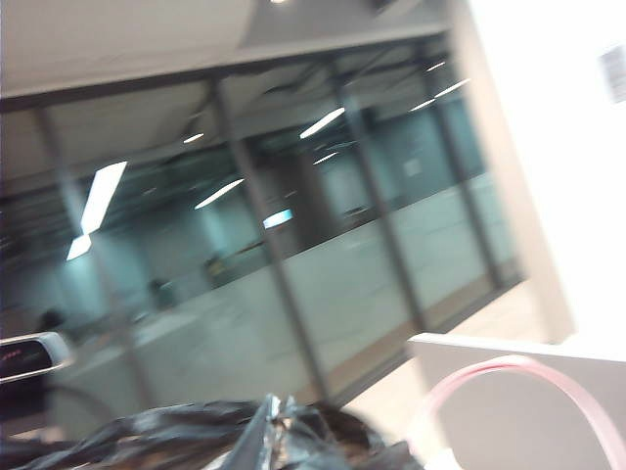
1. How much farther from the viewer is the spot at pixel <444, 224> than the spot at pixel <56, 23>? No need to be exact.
About 2.1 m.
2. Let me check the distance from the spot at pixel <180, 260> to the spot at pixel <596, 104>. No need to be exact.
About 2.6 m.
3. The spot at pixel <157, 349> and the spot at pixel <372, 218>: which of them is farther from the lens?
The spot at pixel <372, 218>.
